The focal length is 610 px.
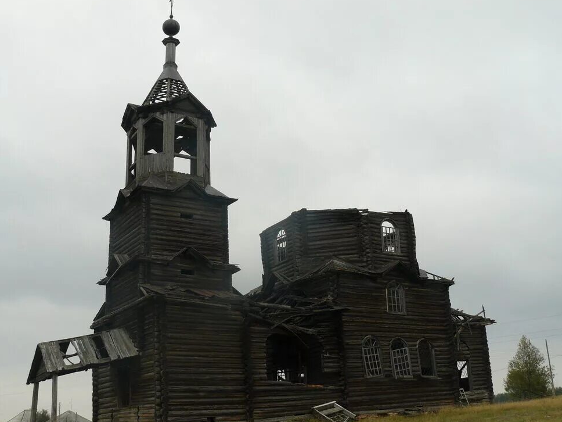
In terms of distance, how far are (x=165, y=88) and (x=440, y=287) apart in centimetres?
2001

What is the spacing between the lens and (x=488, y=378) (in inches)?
1713

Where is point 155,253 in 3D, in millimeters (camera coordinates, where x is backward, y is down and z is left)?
(-29144, 2036, 5966)

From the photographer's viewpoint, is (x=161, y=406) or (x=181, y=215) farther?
(x=181, y=215)

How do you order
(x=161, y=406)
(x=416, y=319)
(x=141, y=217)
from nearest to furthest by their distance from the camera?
(x=161, y=406)
(x=141, y=217)
(x=416, y=319)

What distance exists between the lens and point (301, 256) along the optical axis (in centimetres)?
3674

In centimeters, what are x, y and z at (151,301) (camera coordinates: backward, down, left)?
(-2675, 396, 568)

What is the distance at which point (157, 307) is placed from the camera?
26.5 meters

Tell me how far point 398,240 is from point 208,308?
14.7 m

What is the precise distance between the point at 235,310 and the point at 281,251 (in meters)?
11.0

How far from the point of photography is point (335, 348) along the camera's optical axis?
3252 centimetres

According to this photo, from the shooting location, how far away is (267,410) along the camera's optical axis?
2778 cm

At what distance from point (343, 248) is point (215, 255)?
9.05 metres

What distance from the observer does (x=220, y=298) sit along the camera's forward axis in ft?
92.7

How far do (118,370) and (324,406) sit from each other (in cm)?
1002

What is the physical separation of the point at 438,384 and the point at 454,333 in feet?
25.0

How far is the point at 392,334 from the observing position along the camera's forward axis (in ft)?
113

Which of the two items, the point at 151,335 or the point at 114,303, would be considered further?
the point at 114,303

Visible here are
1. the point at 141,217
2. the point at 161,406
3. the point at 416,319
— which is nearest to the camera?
the point at 161,406

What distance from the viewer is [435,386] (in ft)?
116

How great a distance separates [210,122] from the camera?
33674 mm

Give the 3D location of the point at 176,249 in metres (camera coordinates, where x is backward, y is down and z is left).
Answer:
(-29.81, 1.88, 5.08)

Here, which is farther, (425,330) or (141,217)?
(425,330)
